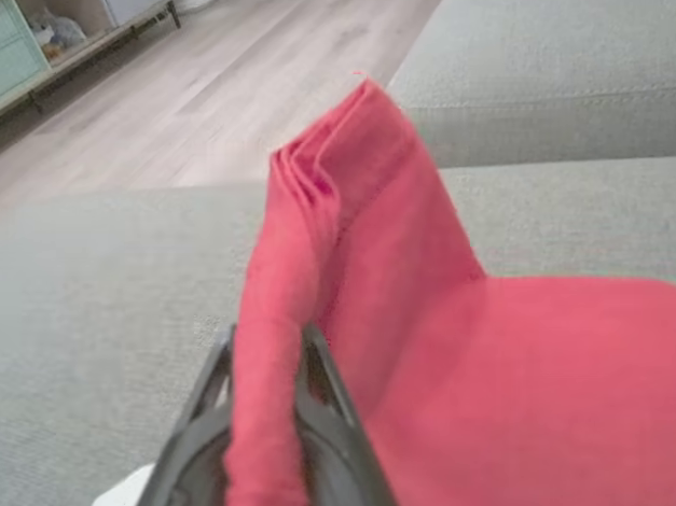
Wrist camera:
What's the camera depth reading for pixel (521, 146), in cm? 46 centimetres.
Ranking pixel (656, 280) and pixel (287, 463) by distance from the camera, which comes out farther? Pixel (656, 280).
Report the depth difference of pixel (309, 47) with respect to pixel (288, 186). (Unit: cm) 180 centimetres.
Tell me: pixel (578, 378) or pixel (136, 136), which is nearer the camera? Pixel (578, 378).
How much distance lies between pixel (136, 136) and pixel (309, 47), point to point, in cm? 69 centimetres.
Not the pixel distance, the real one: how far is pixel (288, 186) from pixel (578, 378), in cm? 10 centimetres.
